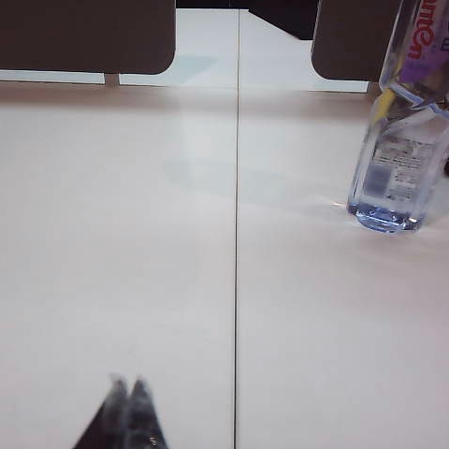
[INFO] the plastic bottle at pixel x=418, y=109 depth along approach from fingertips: 0.241 metres.
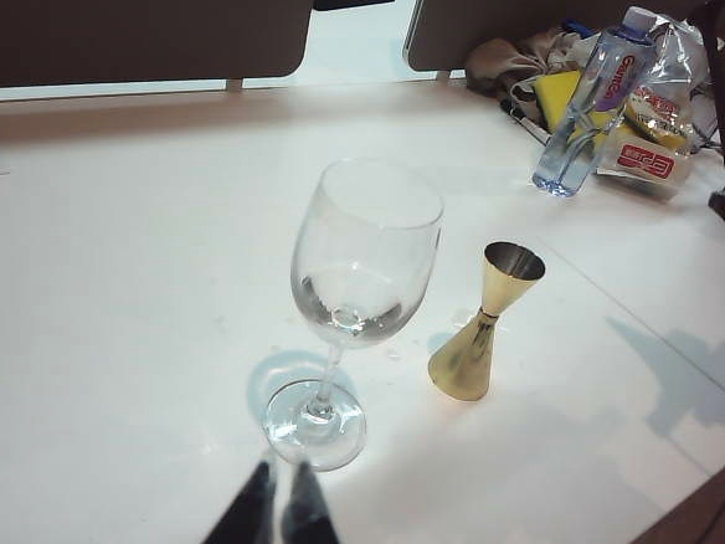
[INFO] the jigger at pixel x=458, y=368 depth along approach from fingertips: 0.285 metres.
